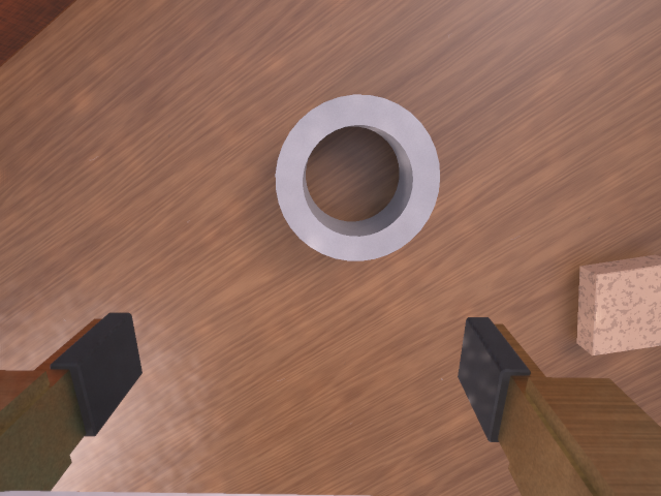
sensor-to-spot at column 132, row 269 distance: 0.32 meters
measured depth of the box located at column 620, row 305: 0.32 meters
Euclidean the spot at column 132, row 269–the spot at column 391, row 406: 0.27 meters
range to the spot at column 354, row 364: 0.36 meters
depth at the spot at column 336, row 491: 0.40 meters
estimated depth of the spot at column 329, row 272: 0.33 meters
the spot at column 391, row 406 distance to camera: 0.37 meters
